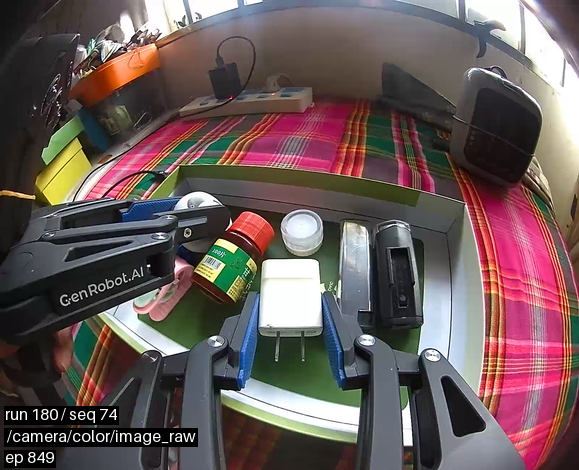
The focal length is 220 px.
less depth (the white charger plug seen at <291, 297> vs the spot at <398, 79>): the white charger plug seen at <291, 297>
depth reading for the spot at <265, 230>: 14 centimeters
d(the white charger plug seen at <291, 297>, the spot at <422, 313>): 7 centimeters
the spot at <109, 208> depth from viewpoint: 11 centimeters
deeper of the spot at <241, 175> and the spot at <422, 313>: the spot at <241, 175>
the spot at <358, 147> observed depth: 23 centimeters
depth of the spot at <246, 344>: 8 centimeters
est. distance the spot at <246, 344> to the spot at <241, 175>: 13 centimeters
